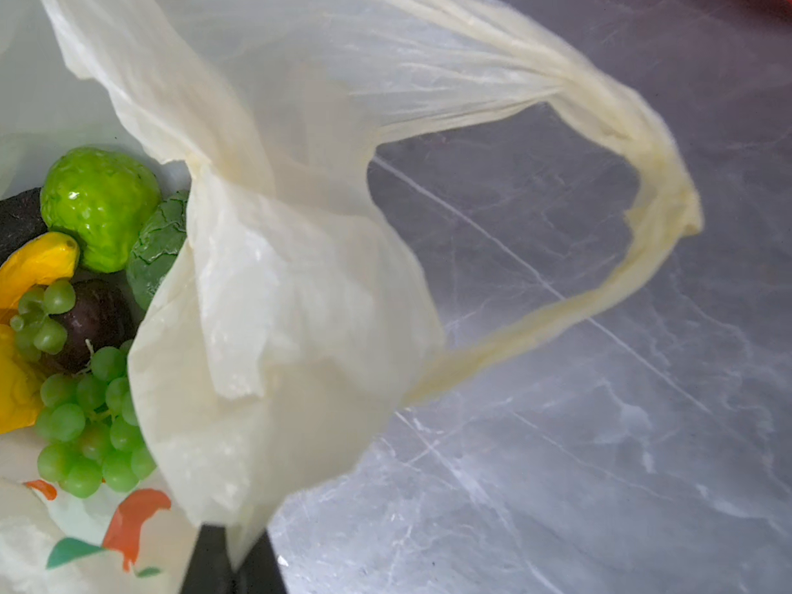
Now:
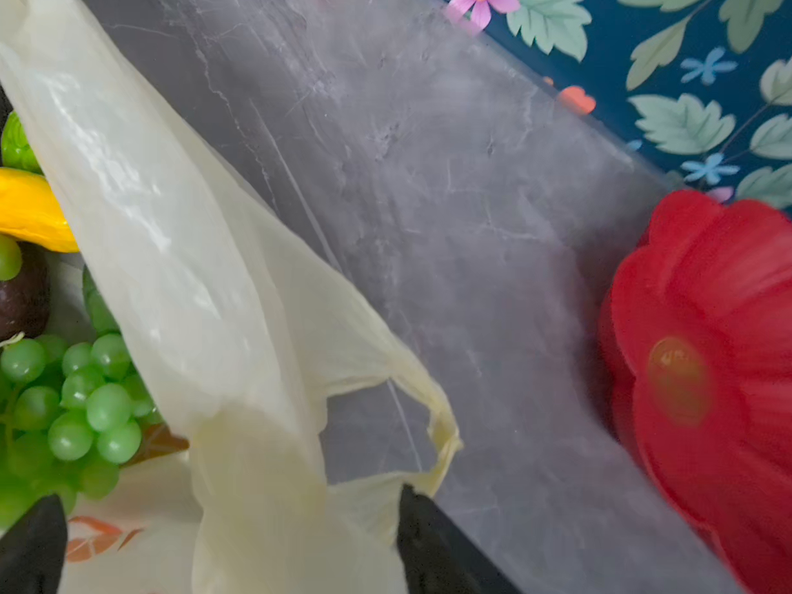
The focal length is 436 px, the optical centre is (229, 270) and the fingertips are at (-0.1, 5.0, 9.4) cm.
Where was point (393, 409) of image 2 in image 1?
[442, 212]
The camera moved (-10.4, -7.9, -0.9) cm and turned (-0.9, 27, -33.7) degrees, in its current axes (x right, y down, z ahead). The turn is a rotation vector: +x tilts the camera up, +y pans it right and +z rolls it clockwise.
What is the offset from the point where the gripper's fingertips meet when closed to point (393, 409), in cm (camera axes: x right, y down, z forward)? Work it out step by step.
Same point in image 1: (442, 212)
Lens distortion: small
Without the rotation = (442, 212) rotated by (0.9, -27, 33.7) degrees = (231, 271)
Shift in x = 231 - 393 = -162 px
Pixels from centre = 231 - 229 = 2 px
Depth = (focal length * move right - pixels from centre * move ahead) / shift = (436 * (-10.4) - 2 * (-0.9)) / (-162) = (-4534.4 - (-1.8)) / (-162) = -4532.6 / (-162) = 28.0 cm
Right of the camera: about 10.5 cm
Down from the camera: about 8.4 cm
From the fingertips = (right, down, depth) - fingertips = (10.5, 8.4, 28.0) - (-0.1, 5.0, 9.4) = (10.6, 3.4, 18.6) cm
Between the fingers? no
